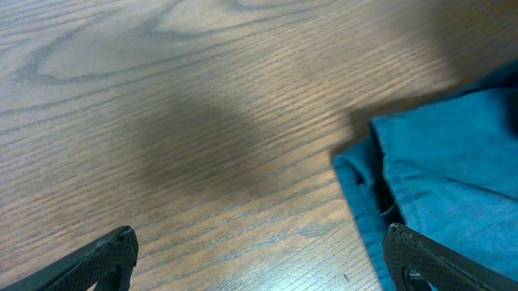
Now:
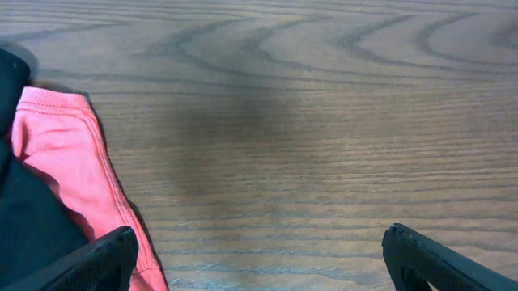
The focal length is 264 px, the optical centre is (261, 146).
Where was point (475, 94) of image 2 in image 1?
[300, 37]
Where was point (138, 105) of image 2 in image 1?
out of view
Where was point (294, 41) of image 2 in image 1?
[82, 51]
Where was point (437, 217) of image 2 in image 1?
[290, 185]
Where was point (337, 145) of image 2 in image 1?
[157, 149]
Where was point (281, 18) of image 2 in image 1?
[60, 30]
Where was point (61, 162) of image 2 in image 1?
out of view
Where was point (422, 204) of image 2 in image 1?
[269, 177]
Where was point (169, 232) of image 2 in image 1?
out of view
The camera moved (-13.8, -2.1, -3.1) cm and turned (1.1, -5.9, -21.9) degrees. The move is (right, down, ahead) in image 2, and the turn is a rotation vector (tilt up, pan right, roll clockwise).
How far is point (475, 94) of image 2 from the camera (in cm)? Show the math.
Match in image 1: (300, 37)
Lens distortion: small
Without the rotation = (300, 37) rotated by (-1.1, 5.9, 21.9) degrees = (365, 68)
Disparity in x = 365 - 475 = -110 px
Pixels from centre = 365 - 261 = 104 px
Depth = (focal length * move right - pixels from centre * move ahead) / disparity = (264 * (-13.8) - 104 * (-3.1)) / (-110) = (-3643.2 - (-322.4)) / (-110) = -3320.8 / (-110) = 30.2 cm
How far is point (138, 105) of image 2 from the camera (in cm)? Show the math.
Match in image 1: out of view, so can't triangulate
Estimated depth ~ 26.1 cm
